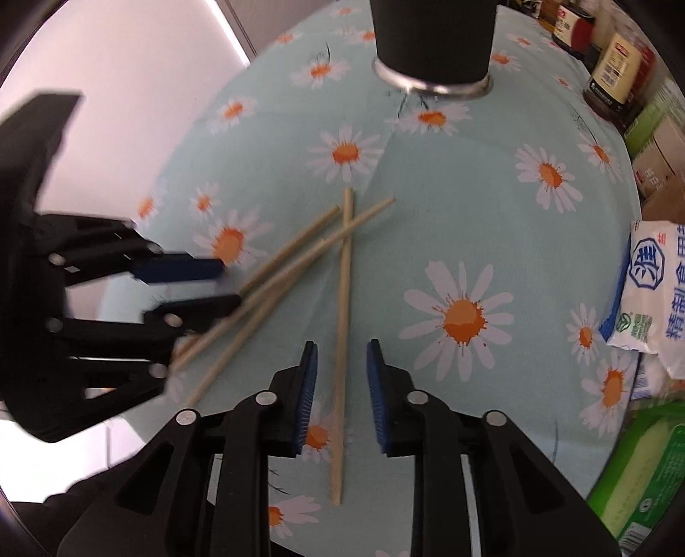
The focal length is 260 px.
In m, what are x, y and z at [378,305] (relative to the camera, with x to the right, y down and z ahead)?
(0.021, 0.011, 0.140)

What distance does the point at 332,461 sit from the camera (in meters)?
0.124

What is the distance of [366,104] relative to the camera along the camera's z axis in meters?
0.179

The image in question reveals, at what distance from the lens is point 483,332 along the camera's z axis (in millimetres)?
125

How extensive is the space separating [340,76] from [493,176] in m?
0.173

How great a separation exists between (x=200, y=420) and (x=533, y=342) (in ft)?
0.533

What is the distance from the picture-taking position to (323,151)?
0.173 meters

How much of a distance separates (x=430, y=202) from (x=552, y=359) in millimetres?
121

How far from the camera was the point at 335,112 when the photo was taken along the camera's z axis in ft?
0.597

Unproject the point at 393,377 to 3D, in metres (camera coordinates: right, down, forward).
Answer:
(0.020, 0.035, 0.094)

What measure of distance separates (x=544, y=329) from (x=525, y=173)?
4.25 inches

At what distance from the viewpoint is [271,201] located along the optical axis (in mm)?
171

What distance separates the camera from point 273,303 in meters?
0.152

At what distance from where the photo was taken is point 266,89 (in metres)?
0.212

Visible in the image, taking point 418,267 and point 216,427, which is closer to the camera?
point 216,427

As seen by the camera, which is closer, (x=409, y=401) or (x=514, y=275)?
(x=409, y=401)
